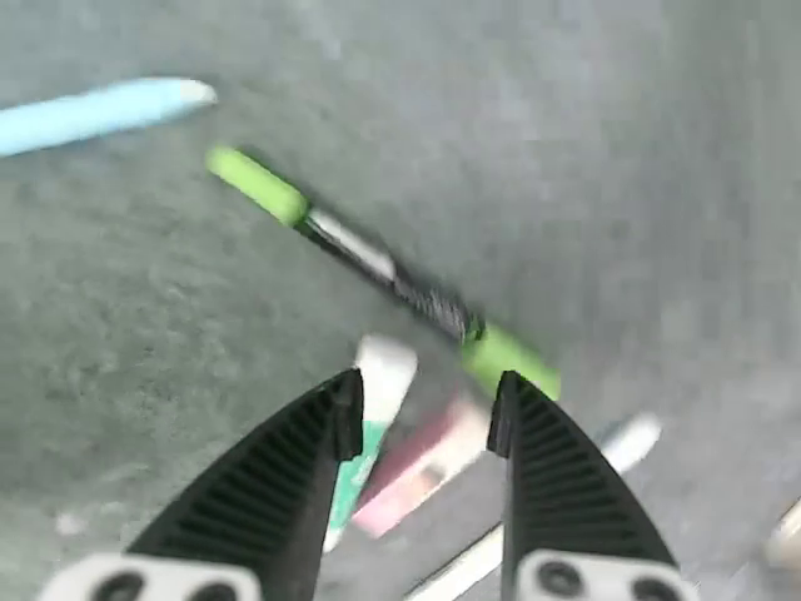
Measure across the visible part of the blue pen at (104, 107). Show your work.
True size ≈ 1.2 cm
Edge pixels: (100, 87), (110, 133)
Size in the image = √((110 − 100)² + (133 − 87)²) = 47 px
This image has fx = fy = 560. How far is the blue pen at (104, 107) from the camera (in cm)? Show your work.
Depth = focal length × true size ÷ size in the image = 560 × 1.2 ÷ 47 = 14.3 cm
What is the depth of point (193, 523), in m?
0.083
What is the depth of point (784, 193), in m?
0.207
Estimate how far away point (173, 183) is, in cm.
16.9
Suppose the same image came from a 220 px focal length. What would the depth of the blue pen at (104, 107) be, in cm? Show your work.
Depth = focal length × true size ÷ size in the image = 220 × 1.2 ÷ 47 = 5.6 cm
